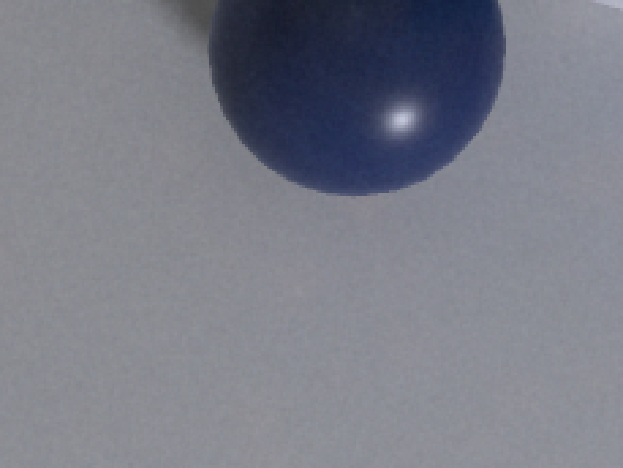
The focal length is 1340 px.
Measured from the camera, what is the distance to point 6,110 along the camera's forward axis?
258 mm

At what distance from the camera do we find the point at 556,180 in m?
0.286

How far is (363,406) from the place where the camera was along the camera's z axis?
0.905ft

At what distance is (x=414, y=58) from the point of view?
22.2cm

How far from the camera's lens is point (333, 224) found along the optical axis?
10.80 inches

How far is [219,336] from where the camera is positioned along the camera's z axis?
26.9 centimetres

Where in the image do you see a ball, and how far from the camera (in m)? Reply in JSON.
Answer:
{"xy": [357, 47], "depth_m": 0.220}
